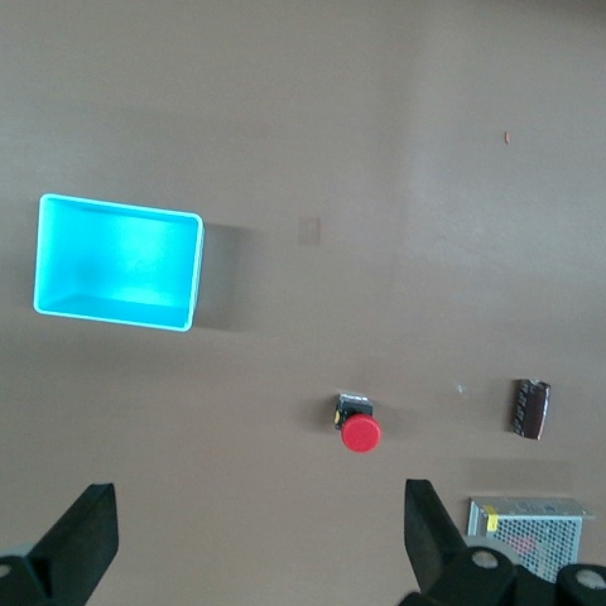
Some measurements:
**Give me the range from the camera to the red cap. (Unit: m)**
I'd say 0.474m.

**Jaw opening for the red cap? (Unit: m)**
Around 0.038m across.

